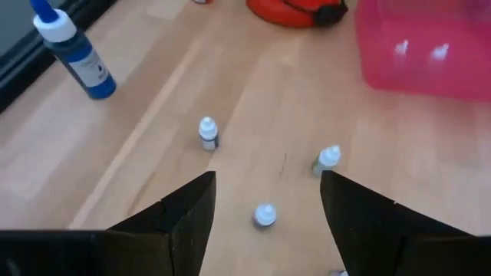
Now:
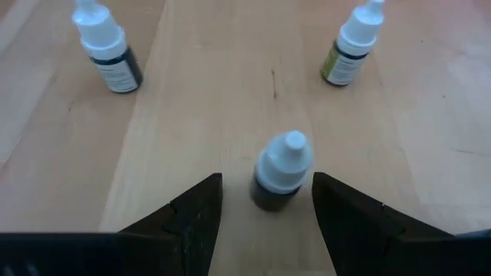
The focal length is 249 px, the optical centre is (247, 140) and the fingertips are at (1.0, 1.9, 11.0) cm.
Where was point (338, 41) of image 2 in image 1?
[319, 157]
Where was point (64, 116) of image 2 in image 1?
[180, 156]
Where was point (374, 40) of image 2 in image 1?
[335, 164]
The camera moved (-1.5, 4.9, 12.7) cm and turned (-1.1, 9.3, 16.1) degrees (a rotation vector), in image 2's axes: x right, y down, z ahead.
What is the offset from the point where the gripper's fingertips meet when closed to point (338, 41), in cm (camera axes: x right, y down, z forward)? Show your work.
Same point in image 1: (319, 157)
Lens distortion: small
Without the rotation = (319, 157) rotated by (1.1, -9.3, -16.1) degrees = (278, 137)
Shift in y = 137 - 41 = 96 px
Pixels from centre = 137 - 140 = -3 px
Depth = (focal length · move down - pixels from centre · move ahead) / shift = (249 · 4.9 - (-3) · 12.7) / 96 = (1220.1 - (-38.1)) / 96 = 1258.2 / 96 = 13.1 cm
Right of the camera = (x - centre x) · depth / focal length = (338 - 247) · 13.1 / 249 = 4.8 cm
Down from the camera = (y - centre y) · depth / focal length = (41 - 140) · 13.1 / 249 = -5.2 cm
From the fingertips = (right, down, depth) - fingertips = (4.8, -5.2, 13.1) - (1.0, 1.9, 11.0) = (3.8, -7.1, 2.1) cm
Between the fingers? no
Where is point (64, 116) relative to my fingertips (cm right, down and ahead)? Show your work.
Same point in image 1: (180, 156)
Lens distortion: small
Without the rotation = (180, 156) rotated by (1.1, -9.3, -16.1) degrees = (142, 177)
Shift in x = 142 - 64 = 78 px
Pixels from centre = 142 - 247 = -105 px
Depth = (focal length · move right - pixels from centre · move ahead) / shift = (249 · (-1.5) - (-105) · 12.7) / 78 = (-373.5 - (-1333.5)) / 78 = 960 / 78 = 12.3 cm
Right of the camera ≈ -9.2 cm
Down from the camera ≈ -1.2 cm
From the fingertips = (right, down, depth) - fingertips = (-9.2, -1.2, 12.3) - (1.0, 1.9, 11.0) = (-10.2, -3.1, 1.3) cm
Between the fingers? no
